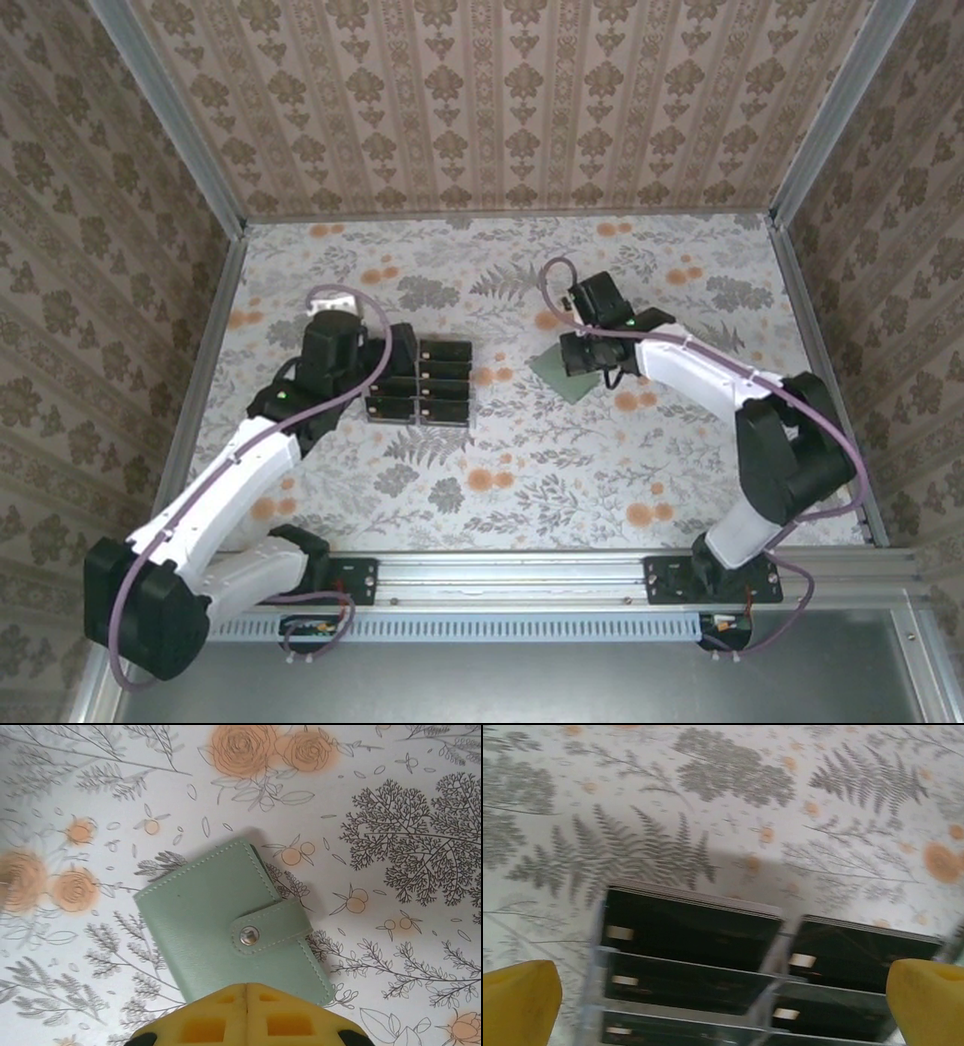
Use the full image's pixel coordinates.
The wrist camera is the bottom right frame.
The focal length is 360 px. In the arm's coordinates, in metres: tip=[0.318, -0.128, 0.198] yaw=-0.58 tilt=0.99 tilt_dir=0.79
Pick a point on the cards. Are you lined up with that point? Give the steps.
Cards: pixel (690, 924)
Going straight down, the gripper lands at: (671, 1012)
Offset right in the picture: about -0.001 m
Offset up in the picture: about 0.036 m
Picture right, in the arm's axes = (cos(yaw), sin(yaw)) = (cos(-0.58), sin(-0.58)) = (0.836, -0.548)
Picture up, in the arm's axes = (-sin(yaw), cos(yaw)) = (0.548, 0.836)
Move = offset right * picture right + offset up * picture up = -0.001 * (0.836, -0.548) + 0.036 * (0.548, 0.836) = (0.019, 0.031) m
Target = tip + move = (0.318, -0.128) + (0.019, 0.031) = (0.337, -0.097) m
Distance to move = sqrt(0.019^2 + 0.031^2) = 0.036 m
Lined up (within 0.02 m)? 0.036 >= 0.02, so no
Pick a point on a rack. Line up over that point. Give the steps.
Rack: pixel (775, 986)
Going straight down, the gripper lands at: (671, 1012)
Offset right in the picture: about 0.050 m
Offset up in the picture: about 0.010 m
Picture right, in the arm's axes = (cos(yaw), sin(yaw)) = (cos(-0.58), sin(-0.58)) = (0.836, -0.548)
Picture up, in the arm's axes = (-sin(yaw), cos(yaw)) = (0.548, 0.836)
Move = offset right * picture right + offset up * picture up = 0.050 * (0.836, -0.548) + 0.010 * (0.548, 0.836) = (0.047, -0.019) m
Target = tip + move = (0.318, -0.128) + (0.047, -0.019) = (0.365, -0.147) m
Distance to move = sqrt(0.047^2 + (-0.019)^2) = 0.051 m
Already lined up (within 0.02 m)? 0.051 >= 0.02, so no
